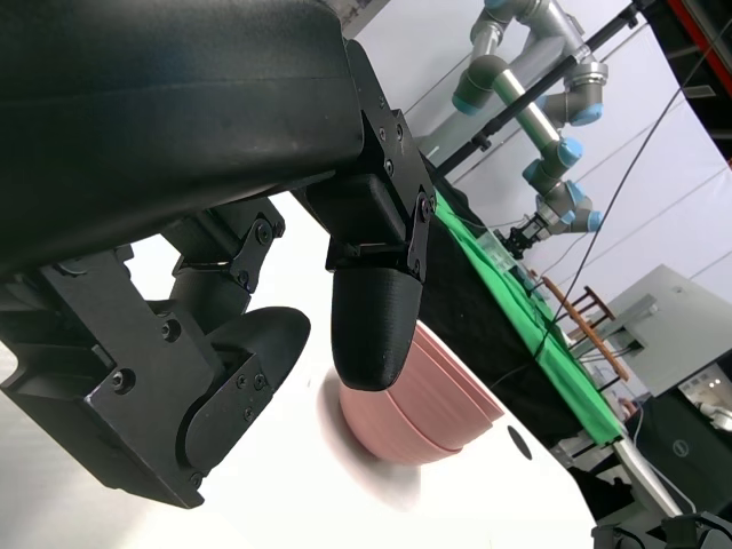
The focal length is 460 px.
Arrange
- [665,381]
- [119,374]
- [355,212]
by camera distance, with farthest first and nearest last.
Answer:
[665,381], [355,212], [119,374]

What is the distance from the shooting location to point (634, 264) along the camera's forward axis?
7.308 feet

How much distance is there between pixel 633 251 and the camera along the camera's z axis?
7.250ft

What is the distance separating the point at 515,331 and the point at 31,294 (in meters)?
1.058

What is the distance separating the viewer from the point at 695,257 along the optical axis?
2191 mm

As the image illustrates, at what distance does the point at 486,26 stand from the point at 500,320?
1.209 m

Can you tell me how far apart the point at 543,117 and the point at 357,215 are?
1.400m

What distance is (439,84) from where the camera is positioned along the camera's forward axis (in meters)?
2.022

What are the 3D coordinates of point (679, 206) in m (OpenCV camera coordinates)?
(1.459, -0.323, 2.129)

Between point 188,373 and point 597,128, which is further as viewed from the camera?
point 597,128

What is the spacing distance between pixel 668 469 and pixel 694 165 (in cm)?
138.5

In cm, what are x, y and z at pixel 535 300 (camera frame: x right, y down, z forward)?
(51.2, 8.1, 141.8)

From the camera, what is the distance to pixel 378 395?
31.2 centimetres

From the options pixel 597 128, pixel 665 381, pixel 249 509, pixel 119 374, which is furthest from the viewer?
pixel 597 128

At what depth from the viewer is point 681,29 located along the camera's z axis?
373.7 centimetres

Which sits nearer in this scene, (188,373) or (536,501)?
(188,373)

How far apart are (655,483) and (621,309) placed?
0.730m

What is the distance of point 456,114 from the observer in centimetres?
175.8

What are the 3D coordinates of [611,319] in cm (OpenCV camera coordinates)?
(85.5, 16.2, 161.1)

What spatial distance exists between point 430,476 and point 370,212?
13.89 inches

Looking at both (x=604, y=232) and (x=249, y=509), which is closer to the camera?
(x=249, y=509)

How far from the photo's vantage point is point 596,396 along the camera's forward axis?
1.201 metres

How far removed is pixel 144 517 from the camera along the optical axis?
0.190 m
